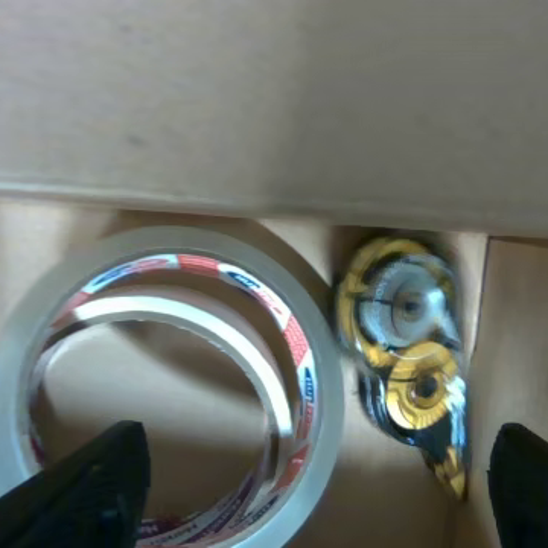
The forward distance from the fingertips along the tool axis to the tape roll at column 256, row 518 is 2.4 cm.
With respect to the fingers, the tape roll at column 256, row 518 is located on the left.
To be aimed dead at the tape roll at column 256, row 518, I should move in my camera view down.
